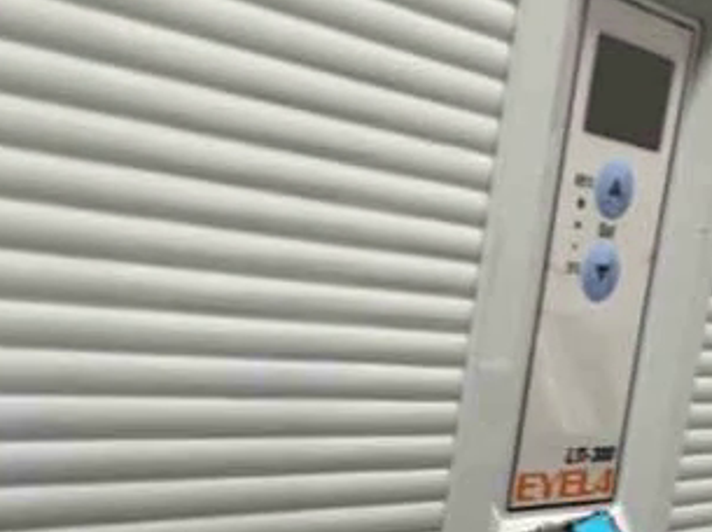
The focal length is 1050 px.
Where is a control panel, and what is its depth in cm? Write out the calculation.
Position in the image: (610, 253)
Edges: (557, 506), (644, 7)
Apparent span = sqrt((644 - 557)**2 + (506 - 7)**2) = 507 px
True span ~ 11.5 cm
Distance from the camera = focal length * true span / apparent span = 1050 * 11.5 / 507 = 23.8 cm
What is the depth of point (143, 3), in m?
0.163
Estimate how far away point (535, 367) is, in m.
0.236
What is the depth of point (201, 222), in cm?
17.7
